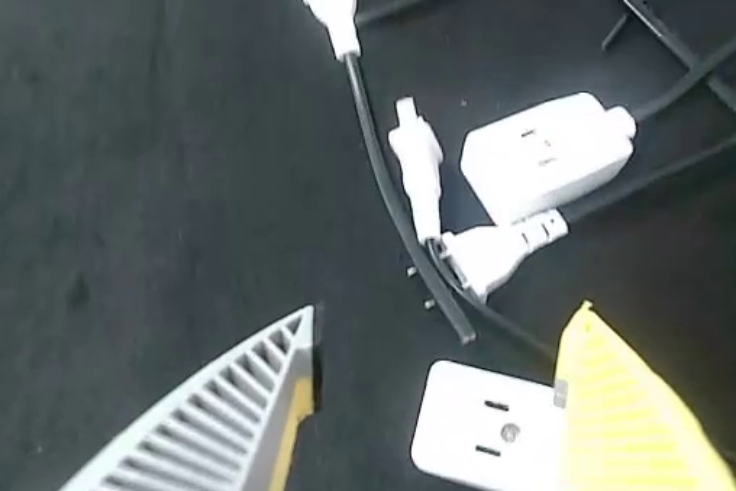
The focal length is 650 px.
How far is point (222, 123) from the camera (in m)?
0.242
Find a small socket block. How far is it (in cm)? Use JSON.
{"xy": [487, 430], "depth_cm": 16.9}
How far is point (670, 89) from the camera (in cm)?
22.9
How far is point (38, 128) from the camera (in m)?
0.250
